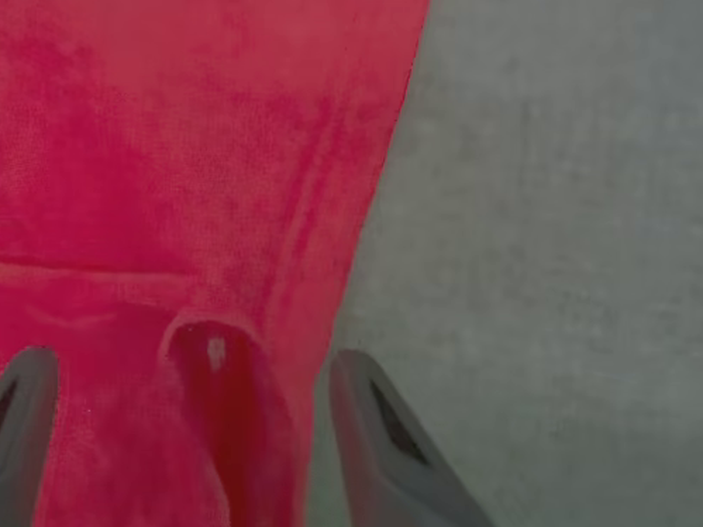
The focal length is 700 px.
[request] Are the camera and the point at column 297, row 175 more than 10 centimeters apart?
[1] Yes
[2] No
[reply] 1
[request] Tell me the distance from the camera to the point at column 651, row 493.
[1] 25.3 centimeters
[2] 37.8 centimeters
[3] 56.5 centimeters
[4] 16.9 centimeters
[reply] 4
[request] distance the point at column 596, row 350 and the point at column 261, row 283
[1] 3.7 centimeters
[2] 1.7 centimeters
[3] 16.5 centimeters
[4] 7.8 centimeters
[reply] 4
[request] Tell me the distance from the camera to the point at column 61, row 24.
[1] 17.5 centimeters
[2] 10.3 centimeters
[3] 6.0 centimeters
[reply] 1
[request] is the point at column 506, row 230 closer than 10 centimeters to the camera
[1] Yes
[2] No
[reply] 2
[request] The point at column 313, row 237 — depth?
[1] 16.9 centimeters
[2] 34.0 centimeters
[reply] 1
